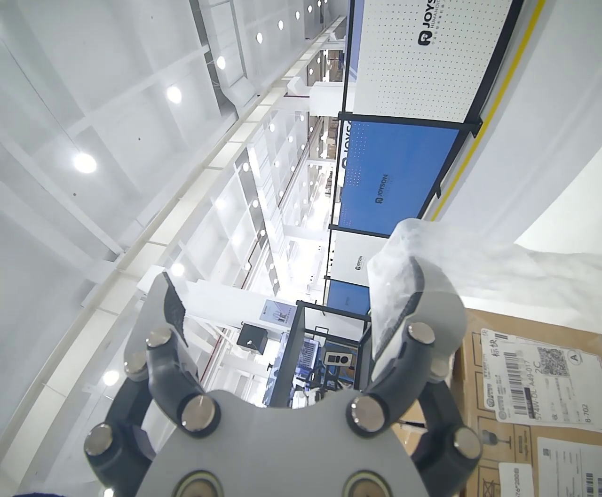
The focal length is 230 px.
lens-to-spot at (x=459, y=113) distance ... 159.8cm.
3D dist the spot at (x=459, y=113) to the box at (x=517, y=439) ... 213.9cm.
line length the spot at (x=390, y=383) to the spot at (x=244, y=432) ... 4.1cm.
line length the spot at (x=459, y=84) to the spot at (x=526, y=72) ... 38.4cm.
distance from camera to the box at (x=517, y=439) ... 16.8cm.
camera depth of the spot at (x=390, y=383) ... 6.4cm.
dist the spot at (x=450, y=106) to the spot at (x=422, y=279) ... 216.8cm.
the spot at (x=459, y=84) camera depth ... 146.8cm.
